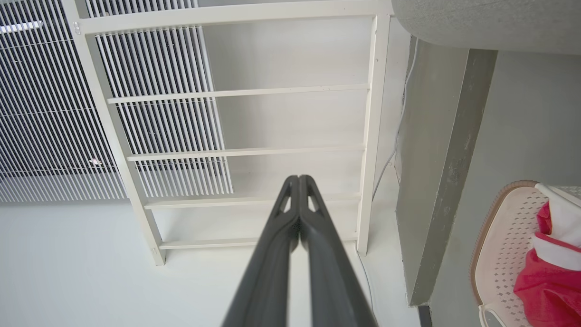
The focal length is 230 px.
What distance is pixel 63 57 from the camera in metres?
0.826

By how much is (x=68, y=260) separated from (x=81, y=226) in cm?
15.8

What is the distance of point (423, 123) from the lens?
0.756 m

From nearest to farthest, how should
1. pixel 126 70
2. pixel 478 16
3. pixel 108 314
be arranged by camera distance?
1. pixel 478 16
2. pixel 126 70
3. pixel 108 314

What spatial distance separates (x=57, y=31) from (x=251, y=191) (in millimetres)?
960

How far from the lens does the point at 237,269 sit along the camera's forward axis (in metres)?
1.028

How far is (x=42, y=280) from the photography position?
1.020m

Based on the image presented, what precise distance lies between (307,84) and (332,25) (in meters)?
0.231

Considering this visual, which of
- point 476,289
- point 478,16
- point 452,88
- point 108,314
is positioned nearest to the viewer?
point 478,16

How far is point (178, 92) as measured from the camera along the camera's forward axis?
85.0 centimetres

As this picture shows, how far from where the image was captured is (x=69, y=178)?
3.644 feet

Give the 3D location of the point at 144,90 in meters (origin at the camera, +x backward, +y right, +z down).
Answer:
(-0.822, -0.524, -0.263)

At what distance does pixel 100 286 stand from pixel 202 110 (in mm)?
931

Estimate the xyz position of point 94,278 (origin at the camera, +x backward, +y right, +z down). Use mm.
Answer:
(-1023, -893, 524)

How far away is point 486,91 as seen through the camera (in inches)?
22.14

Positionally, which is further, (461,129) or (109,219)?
(109,219)

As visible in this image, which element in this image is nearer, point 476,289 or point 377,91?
point 476,289

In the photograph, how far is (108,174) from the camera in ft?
3.620

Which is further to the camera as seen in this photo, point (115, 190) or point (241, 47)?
point (115, 190)

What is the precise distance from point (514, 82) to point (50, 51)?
1.451 metres

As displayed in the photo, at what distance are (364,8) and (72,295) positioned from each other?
1608 mm

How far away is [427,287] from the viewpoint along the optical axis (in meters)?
0.856

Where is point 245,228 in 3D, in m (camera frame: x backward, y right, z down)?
(-1.074, -0.205, 0.302)
